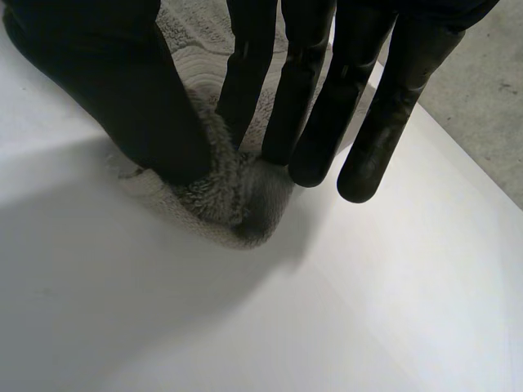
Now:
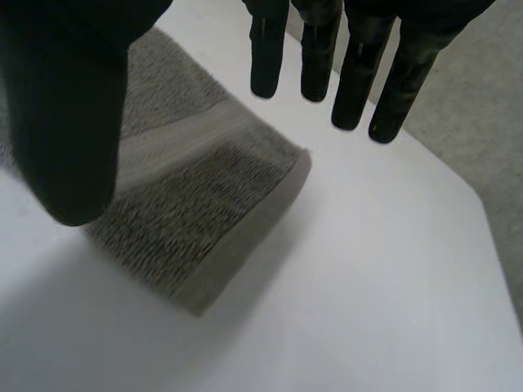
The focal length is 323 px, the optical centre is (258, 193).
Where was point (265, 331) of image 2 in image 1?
[324, 322]
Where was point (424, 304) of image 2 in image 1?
[500, 337]
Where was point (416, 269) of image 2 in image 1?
[489, 295]
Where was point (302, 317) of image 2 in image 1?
[367, 315]
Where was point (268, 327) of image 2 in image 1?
[328, 318]
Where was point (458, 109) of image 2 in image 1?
out of view
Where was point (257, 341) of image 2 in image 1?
[314, 331]
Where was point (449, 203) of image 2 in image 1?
[517, 236]
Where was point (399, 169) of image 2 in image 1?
[464, 187]
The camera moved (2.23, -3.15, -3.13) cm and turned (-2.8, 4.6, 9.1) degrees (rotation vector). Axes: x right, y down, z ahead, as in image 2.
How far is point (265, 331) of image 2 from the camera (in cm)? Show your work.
In image 1: (324, 322)
Lens distortion: small
With the camera's turn undone = (324, 322) rotated by (2.8, -4.6, -9.1) degrees = (314, 293)
Shift in x = 314 − 265 = 49 px
Pixels from centre = 314 − 258 = 56 px
Depth = (focal length × move right − pixels from centre × move ahead) ÷ shift = (323 × 2.23 − 56 × (-3.13)) ÷ 49 = (720.29 − (-175.28)) ÷ 49 = 895.57 ÷ 49 = 18.3 cm
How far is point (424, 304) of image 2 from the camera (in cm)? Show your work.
In image 1: (500, 337)
Lens distortion: small
With the camera's turn undone = (500, 337) rotated by (2.8, -4.6, -9.1) degrees = (475, 276)
Shift in x = 475 − 424 = 51 px
Pixels from centre = 475 − 258 = 217 px
Depth = (focal length × move right − pixels from centre × move ahead) ÷ shift = (323 × 2.23 − 217 × (-3.13)) ÷ 51 = (720.29 − (-679.21)) ÷ 51 = 1399.5 ÷ 51 = 27.4 cm
